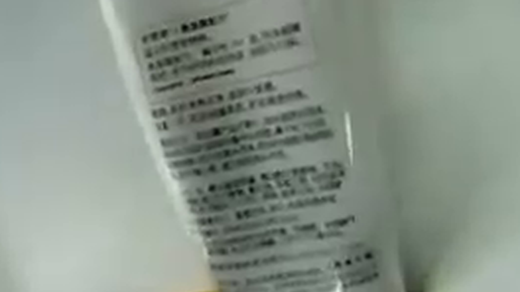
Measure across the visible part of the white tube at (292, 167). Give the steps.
Physical span: about 4.4 cm
Endpoints: (168, 187), (380, 154)
Apparent span = sqrt((380 - 168)^2 + (187 - 154)^2) = 215 px
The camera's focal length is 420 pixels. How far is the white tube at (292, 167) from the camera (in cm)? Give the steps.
Distance from the camera = focal length * physical span / apparent span = 420 * 4.4 / 215 = 8.6 cm
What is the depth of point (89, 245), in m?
0.117
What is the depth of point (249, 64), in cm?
8.0
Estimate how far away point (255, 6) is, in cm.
7.8
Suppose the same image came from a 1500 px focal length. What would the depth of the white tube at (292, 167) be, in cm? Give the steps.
Distance from the camera = focal length * physical span / apparent span = 1500 * 4.4 / 215 = 30.7 cm
